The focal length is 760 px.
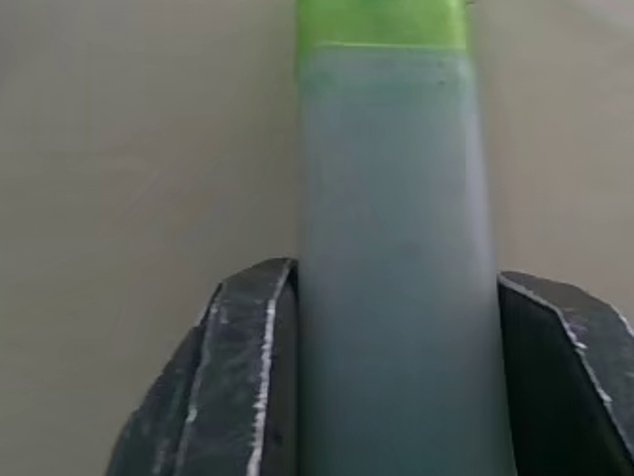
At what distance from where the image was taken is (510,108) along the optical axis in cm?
11.3

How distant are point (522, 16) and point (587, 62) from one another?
0.49 inches

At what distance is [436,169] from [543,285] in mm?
19

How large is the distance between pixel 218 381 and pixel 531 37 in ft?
0.25

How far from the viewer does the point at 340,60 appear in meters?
0.10

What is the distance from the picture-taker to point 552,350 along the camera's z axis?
0.08 metres

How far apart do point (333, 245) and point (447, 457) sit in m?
0.03

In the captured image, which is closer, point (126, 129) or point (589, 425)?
point (589, 425)

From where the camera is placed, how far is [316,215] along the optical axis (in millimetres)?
91

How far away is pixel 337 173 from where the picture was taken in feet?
0.30

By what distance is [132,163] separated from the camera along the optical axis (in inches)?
4.14

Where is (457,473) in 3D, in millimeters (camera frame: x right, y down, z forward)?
(15, 25, 82)

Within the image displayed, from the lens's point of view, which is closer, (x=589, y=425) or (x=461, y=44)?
(x=589, y=425)

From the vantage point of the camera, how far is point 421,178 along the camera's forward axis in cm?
9.2

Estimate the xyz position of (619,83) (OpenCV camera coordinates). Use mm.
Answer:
(47, -24, 115)

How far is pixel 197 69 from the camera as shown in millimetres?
112

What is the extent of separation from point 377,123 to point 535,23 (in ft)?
0.13

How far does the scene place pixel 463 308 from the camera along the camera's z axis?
0.287ft

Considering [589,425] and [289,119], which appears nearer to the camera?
[589,425]

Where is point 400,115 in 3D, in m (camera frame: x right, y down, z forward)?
(0.011, -0.016, 0.095)
